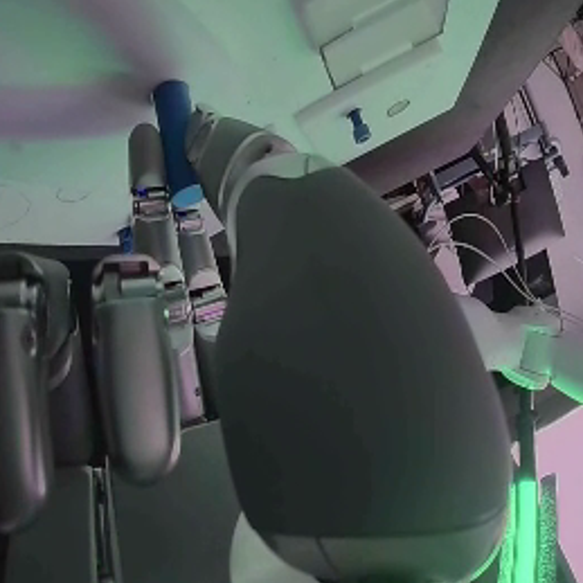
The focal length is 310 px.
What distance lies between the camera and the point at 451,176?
4.281 feet

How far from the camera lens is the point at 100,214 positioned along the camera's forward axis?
0.669ft

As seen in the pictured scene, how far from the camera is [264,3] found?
0.326 ft

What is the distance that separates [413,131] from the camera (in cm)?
33.9

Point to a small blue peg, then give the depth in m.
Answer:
[176,118], 0.114 m

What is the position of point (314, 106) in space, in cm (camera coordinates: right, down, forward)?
(1.7, -9.9, 18.8)

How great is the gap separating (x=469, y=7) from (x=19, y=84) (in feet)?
0.800

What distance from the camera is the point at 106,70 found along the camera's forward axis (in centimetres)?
9.4

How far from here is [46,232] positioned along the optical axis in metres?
0.186

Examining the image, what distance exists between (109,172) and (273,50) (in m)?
0.116

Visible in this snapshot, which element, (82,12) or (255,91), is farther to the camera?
(255,91)

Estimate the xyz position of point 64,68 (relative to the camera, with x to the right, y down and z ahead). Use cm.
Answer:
(-8.6, -6.6, 8.1)

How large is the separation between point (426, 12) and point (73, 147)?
0.602 ft

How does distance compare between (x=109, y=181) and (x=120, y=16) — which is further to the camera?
(x=109, y=181)

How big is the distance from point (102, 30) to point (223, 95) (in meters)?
0.075

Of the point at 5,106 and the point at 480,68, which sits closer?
the point at 5,106

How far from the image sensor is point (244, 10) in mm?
99

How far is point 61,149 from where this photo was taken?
0.395ft
